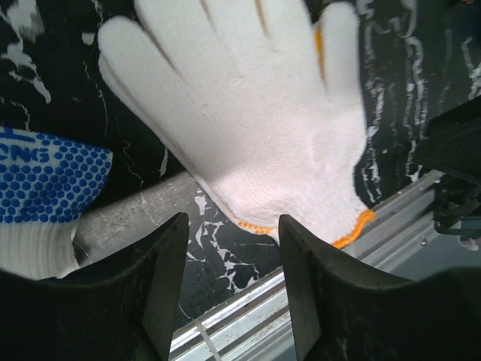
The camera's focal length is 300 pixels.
The distance from the fingertips to the white knit glove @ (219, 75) is 8 cm.
